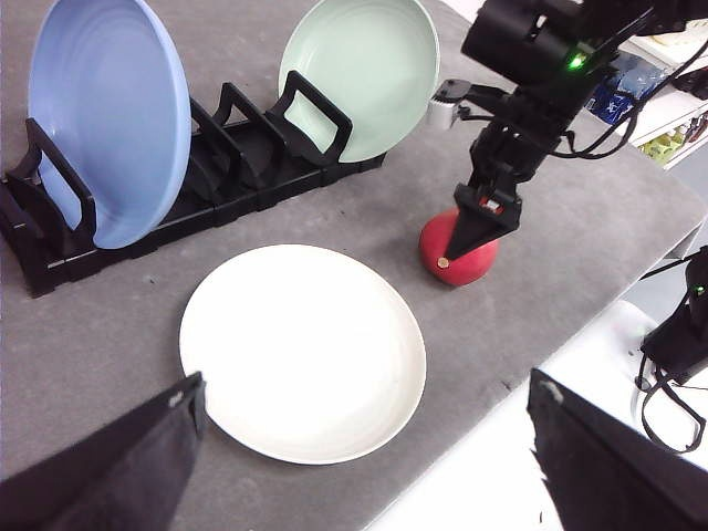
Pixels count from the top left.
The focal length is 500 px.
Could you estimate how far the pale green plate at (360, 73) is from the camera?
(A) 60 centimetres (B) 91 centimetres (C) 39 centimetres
A
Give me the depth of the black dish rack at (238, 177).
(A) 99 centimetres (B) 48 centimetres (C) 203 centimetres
B
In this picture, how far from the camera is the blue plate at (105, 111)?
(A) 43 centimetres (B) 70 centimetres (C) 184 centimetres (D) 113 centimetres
A
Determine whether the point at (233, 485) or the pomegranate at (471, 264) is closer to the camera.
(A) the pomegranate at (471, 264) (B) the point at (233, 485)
B
